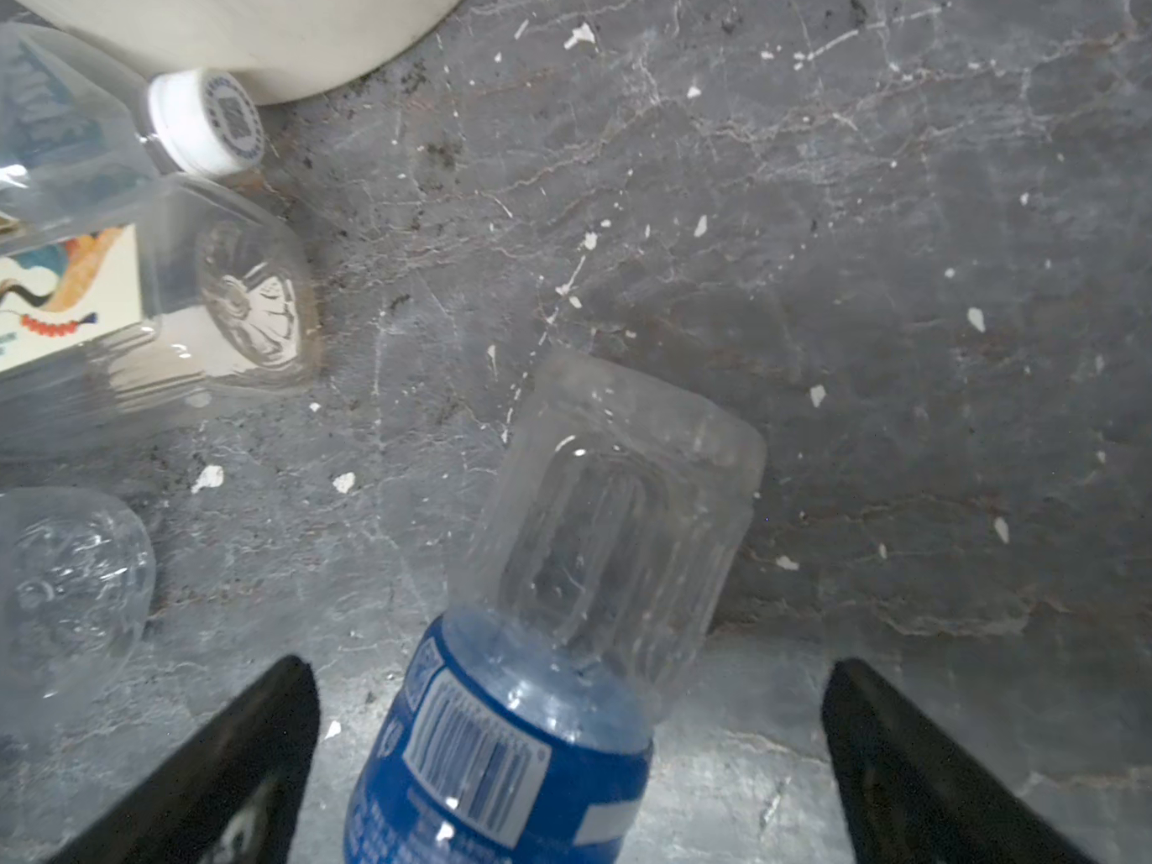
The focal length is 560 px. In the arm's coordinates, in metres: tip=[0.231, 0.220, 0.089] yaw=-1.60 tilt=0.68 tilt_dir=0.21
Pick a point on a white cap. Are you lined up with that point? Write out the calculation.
White cap: pixel (202, 110)
Going straight down, the gripper lands at: (584, 646)
Gap right in the image ~ -0.117 m
Gap up in the image ~ 0.133 m
Image right, in the arm's axes = (cos(yaw), sin(yaw)) = (cos(-1.60), sin(-1.60)) = (-0.029, -1.000)
Image up, in the arm's axes = (-sin(yaw), cos(yaw)) = (1.000, -0.029)
Move = gap right * image right + gap up * image up = -0.117 * (-0.029, -1.000) + 0.133 * (1.000, -0.029) = (0.136, 0.113) m
New position = tip + move = (0.231, 0.220) + (0.136, 0.113) = (0.367, 0.333) m
Distance to move = sqrt(0.136**2 + 0.113**2) = 0.177 m
Lined up (within 0.02 m)? 0.177 >= 0.02, so no
